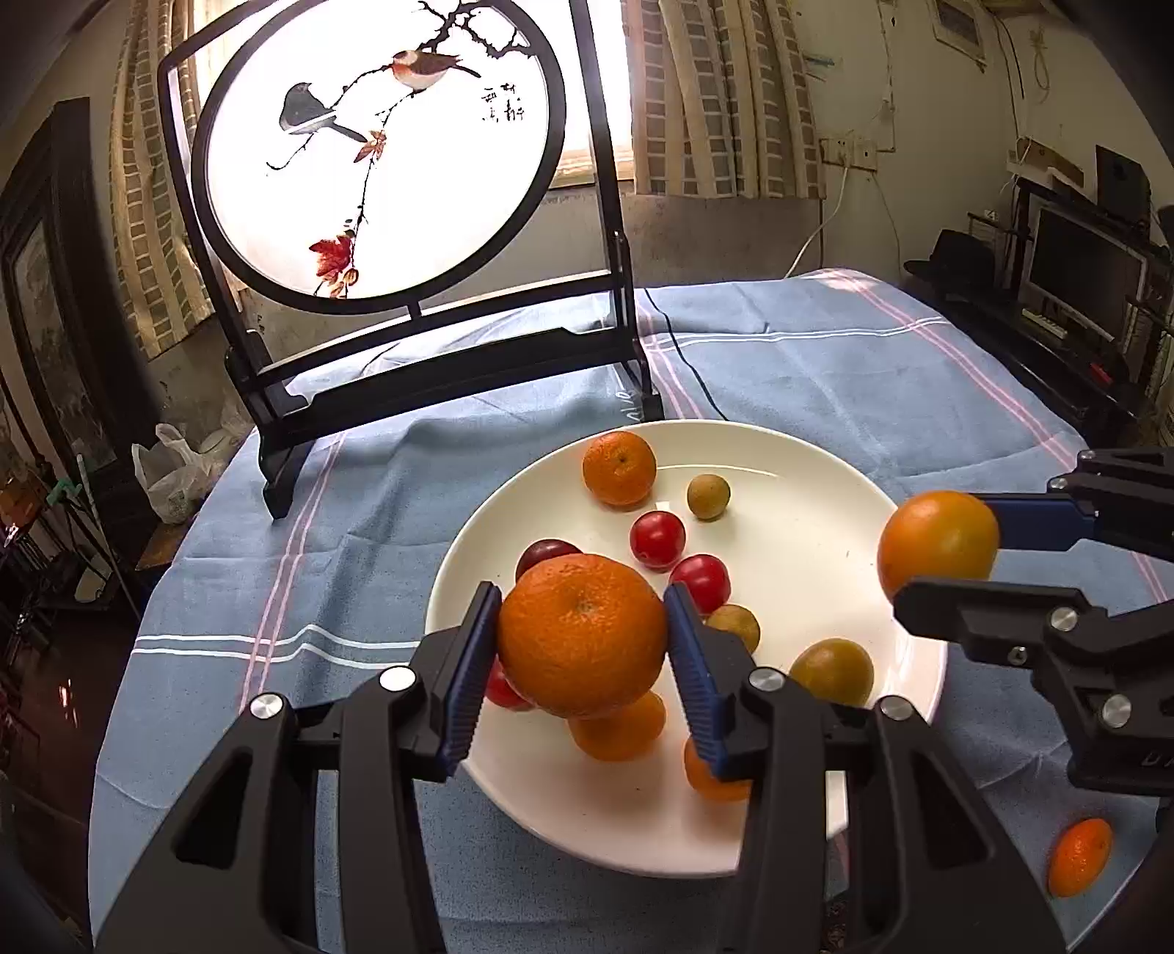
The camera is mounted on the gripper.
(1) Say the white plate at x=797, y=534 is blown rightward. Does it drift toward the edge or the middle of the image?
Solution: the edge
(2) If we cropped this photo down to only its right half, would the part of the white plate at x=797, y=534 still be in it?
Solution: yes
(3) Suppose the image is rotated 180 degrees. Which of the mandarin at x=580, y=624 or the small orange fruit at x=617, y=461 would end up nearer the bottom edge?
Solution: the small orange fruit
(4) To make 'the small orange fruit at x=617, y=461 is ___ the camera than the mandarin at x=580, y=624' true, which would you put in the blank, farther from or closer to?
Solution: farther from
